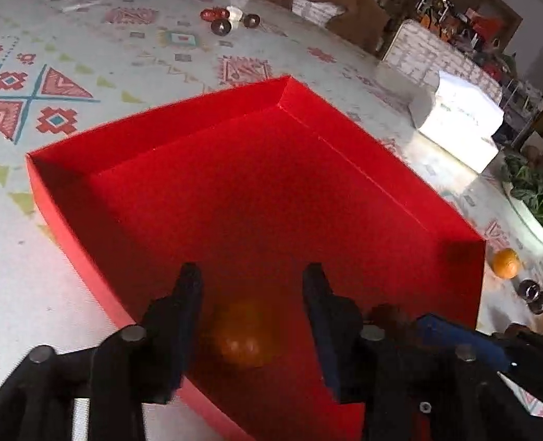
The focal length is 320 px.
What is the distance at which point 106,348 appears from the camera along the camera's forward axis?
0.240 feet

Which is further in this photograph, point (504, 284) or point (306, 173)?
point (504, 284)

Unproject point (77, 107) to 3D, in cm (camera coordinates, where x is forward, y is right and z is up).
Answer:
(19.3, -14.2, 8.0)

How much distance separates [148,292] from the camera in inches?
5.43

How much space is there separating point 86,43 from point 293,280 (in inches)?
11.68

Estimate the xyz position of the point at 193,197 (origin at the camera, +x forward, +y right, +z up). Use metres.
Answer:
(0.183, -0.046, 0.013)

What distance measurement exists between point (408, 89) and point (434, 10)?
2306 mm

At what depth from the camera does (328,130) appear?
0.893ft

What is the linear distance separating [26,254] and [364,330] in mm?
150

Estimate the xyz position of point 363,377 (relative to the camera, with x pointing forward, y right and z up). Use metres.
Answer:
(0.072, 0.023, -0.040)

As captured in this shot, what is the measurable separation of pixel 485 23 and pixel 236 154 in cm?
327.2

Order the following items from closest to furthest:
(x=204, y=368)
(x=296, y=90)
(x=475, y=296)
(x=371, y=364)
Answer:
(x=371, y=364), (x=204, y=368), (x=475, y=296), (x=296, y=90)

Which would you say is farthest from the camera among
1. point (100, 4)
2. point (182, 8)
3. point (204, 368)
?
point (182, 8)

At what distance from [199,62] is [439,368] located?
32.4 cm

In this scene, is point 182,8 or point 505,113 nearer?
point 182,8

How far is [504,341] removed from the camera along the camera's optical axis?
0.402ft

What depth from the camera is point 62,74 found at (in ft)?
0.679

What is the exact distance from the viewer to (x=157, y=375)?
0.073m

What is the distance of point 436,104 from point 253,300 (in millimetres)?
374

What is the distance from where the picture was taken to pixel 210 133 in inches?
8.80

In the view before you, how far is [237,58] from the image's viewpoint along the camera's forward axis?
33.5 centimetres

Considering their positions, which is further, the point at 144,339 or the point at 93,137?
the point at 93,137

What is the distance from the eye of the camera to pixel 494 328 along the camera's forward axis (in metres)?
0.223
